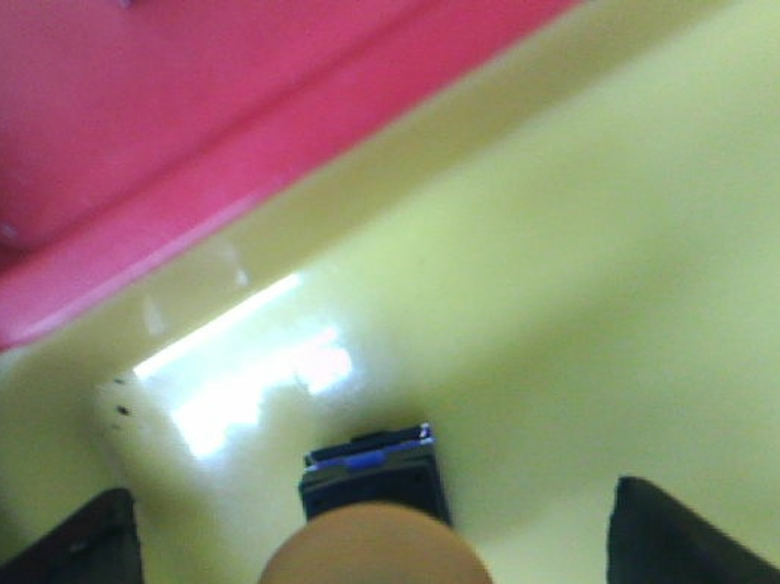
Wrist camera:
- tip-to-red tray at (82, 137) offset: 7 cm to the left; 5 cm up; 9 cm forward
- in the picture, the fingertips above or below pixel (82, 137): below
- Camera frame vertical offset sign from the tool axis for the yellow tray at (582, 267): up
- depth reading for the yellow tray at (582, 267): 18 cm
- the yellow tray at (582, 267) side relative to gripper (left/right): right
